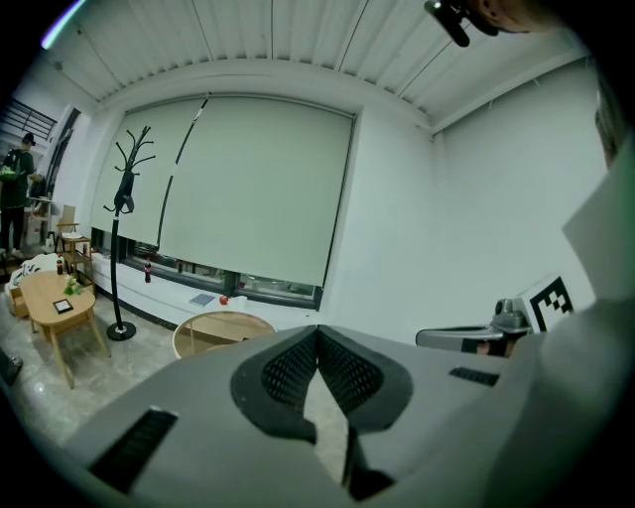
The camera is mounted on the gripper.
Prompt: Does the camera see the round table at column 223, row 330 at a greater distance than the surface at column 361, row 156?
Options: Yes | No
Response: No

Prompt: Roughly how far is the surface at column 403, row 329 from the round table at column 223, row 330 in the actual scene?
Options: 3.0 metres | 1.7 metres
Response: 1.7 metres

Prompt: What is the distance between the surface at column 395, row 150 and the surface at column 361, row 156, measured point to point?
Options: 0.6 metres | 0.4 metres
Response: 0.4 metres

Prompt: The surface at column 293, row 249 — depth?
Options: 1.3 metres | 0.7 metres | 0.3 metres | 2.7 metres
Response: 1.3 metres

